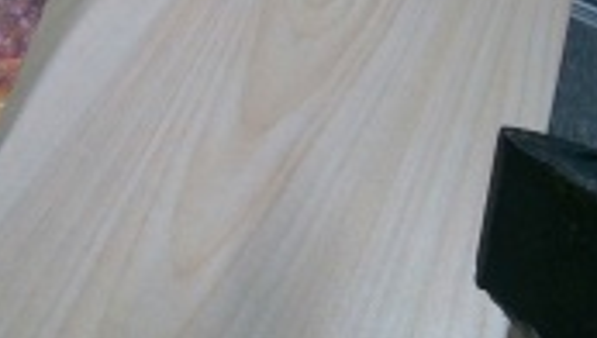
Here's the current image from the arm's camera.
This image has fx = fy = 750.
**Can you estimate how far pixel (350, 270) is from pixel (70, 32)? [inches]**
Roughly 3.6 inches

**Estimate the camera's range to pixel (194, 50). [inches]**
Roughly 7.6 inches

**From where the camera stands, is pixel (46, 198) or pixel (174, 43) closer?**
Pixel (46, 198)

